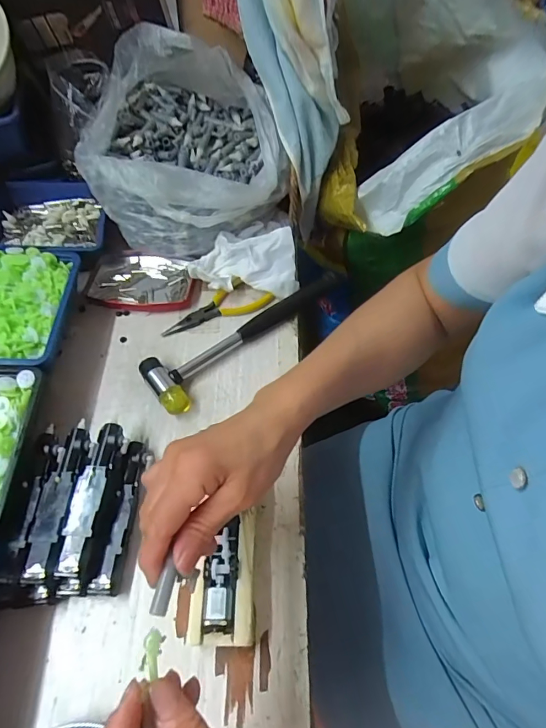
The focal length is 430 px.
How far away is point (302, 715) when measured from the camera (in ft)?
0.94

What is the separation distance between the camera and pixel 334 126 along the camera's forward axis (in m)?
0.49

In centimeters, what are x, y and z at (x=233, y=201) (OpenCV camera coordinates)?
(-4.1, -17.0, 44.9)

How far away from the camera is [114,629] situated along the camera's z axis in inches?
12.58

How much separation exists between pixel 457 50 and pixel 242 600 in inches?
29.39

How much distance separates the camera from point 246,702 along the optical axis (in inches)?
11.43

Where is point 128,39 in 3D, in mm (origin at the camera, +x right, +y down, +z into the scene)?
(-158, -355, 471)

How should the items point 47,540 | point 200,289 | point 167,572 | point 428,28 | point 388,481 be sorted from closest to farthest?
point 167,572, point 47,540, point 388,481, point 200,289, point 428,28

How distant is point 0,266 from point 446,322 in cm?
43.8

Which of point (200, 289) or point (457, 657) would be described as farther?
point (200, 289)

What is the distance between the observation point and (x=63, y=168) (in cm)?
54.6

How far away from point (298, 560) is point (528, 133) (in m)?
0.46

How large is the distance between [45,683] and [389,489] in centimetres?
32.9

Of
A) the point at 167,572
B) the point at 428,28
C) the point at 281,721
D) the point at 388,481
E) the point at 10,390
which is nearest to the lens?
the point at 167,572

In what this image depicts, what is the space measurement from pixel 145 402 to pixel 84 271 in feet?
0.67

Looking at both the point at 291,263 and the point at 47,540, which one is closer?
the point at 47,540

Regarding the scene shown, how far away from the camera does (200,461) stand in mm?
236

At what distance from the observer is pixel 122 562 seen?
0.33m

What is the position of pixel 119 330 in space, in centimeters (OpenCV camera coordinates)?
(-16.9, -3.6, 47.2)

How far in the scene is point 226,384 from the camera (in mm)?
425

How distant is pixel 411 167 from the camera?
18.09 inches

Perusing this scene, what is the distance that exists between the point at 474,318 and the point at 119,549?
1.066ft

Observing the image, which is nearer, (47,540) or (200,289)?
(47,540)
